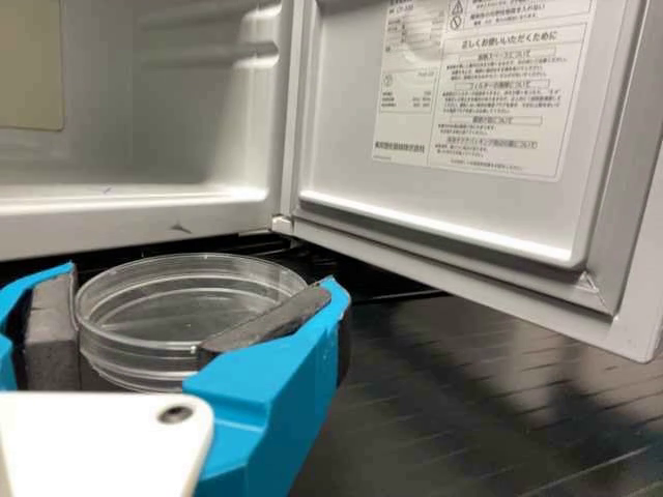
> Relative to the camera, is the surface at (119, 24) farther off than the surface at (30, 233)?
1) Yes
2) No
1) Yes
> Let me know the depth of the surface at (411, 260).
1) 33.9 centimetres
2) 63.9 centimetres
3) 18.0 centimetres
1) 33.9 centimetres
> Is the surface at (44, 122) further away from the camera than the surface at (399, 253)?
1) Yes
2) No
1) Yes
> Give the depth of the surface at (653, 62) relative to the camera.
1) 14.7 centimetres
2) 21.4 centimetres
2) 21.4 centimetres
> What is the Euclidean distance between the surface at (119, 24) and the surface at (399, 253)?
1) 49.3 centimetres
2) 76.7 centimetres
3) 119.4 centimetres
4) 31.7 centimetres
1) 49.3 centimetres
